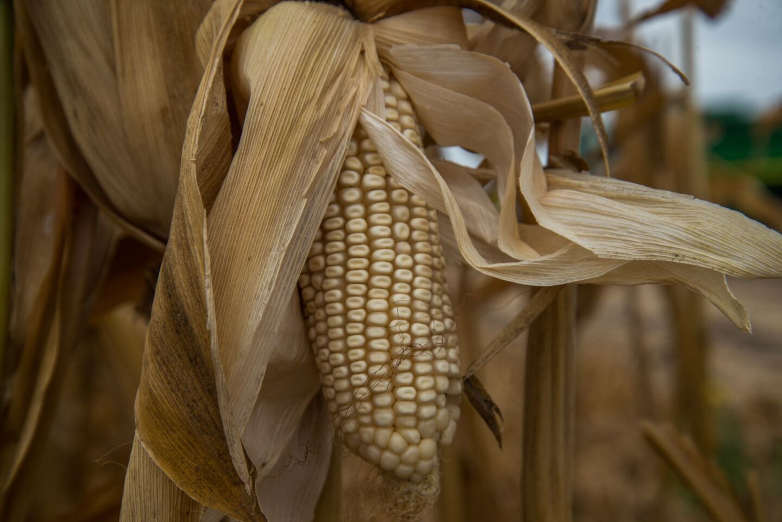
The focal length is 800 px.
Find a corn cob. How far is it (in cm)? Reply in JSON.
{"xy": [383, 312], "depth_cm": 31.9}
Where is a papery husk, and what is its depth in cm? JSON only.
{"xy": [537, 196], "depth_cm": 34.9}
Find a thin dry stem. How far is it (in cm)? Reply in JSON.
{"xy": [602, 95], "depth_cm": 38.5}
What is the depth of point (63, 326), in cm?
42.2
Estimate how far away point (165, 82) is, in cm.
37.1
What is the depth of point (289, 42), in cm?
32.5
